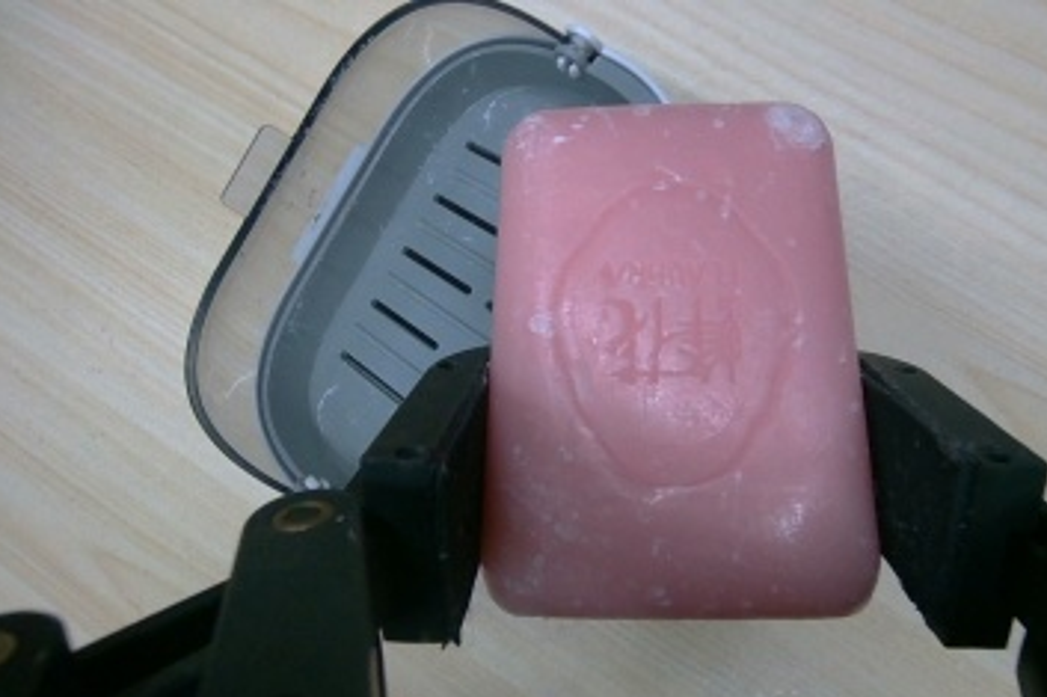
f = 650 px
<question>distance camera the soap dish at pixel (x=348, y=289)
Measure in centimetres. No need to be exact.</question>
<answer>17 cm</answer>
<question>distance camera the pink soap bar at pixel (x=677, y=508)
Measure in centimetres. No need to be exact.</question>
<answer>8 cm</answer>
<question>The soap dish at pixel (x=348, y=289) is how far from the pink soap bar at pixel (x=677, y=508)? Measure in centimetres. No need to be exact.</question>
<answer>13 cm</answer>
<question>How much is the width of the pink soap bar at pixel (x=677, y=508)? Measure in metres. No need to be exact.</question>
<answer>0.05 m</answer>
